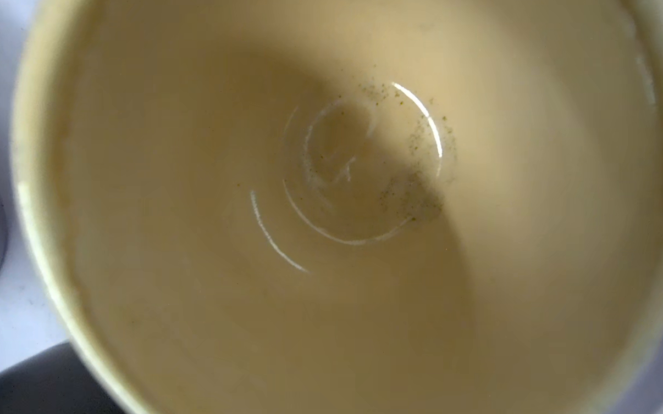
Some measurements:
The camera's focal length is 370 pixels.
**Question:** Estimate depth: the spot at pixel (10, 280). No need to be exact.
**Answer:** 15 centimetres

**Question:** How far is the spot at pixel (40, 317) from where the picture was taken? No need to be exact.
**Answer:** 16 centimetres

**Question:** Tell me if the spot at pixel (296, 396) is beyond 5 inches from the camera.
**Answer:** no

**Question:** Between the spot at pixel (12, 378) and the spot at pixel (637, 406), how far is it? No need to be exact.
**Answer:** 20 centimetres

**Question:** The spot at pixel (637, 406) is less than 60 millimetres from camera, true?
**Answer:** no

